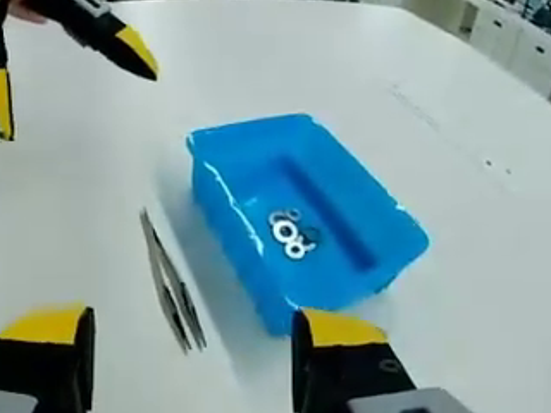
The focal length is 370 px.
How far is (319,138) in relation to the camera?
0.32 m

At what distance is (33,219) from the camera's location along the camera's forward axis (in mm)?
241

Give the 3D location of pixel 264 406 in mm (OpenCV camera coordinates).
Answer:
(-1, 120, 195)

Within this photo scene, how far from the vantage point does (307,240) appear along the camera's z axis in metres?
0.29

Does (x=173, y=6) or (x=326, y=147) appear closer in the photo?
(x=326, y=147)

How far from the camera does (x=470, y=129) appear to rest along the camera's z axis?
505mm

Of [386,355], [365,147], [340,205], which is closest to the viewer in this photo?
[386,355]

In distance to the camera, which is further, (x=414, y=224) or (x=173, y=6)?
(x=173, y=6)

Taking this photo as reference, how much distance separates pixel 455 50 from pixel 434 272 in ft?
2.63

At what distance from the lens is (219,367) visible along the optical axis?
0.21 metres

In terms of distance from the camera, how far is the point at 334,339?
9.5 centimetres

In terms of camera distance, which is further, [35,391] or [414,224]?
[414,224]

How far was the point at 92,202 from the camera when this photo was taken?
26.9cm

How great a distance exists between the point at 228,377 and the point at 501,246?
0.30 meters

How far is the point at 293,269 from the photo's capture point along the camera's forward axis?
267 millimetres

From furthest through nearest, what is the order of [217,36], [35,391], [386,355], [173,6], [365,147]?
[173,6] > [217,36] > [365,147] > [386,355] > [35,391]

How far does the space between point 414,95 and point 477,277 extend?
1.130 feet

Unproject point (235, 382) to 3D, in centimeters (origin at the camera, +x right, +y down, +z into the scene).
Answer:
(-1.9, 10.8, 20.2)

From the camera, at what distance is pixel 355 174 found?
291 mm

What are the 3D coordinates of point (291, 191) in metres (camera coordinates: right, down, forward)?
(0.015, -0.013, 0.326)

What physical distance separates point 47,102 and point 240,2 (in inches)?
22.75

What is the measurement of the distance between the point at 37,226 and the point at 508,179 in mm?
545

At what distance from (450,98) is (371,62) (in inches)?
6.29
